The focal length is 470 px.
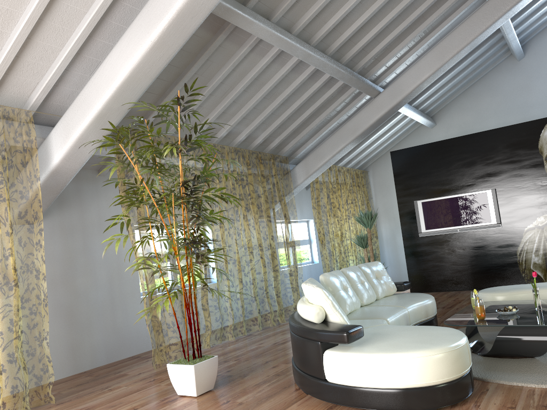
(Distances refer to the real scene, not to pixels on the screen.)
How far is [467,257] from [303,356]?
215 inches

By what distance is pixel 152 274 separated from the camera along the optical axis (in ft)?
11.5

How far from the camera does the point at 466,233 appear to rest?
800cm

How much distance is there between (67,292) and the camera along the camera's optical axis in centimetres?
519

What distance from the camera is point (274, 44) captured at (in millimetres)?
4926

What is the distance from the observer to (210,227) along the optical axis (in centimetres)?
366

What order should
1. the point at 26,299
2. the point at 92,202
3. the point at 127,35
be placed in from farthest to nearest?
1. the point at 26,299
2. the point at 92,202
3. the point at 127,35

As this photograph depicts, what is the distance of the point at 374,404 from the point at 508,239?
573 cm

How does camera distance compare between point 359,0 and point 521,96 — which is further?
point 521,96

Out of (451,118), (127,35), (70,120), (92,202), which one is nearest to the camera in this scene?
(127,35)

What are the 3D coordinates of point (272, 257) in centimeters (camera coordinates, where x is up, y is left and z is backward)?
(-146, 4, -1327)

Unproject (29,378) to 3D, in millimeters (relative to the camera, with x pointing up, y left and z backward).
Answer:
(-3026, 4257, -8270)

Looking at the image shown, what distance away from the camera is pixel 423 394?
9.27 ft

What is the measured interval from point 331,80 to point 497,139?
122 inches

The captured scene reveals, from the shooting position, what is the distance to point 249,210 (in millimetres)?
9909

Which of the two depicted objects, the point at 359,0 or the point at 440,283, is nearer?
the point at 359,0

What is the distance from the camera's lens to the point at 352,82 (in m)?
6.49

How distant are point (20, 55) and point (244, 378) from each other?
3287mm

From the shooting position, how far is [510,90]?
9.15m

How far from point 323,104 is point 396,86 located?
111 centimetres

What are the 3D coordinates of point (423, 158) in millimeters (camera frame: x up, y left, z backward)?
(829, -2666, -8400)

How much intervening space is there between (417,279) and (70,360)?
5.81 meters
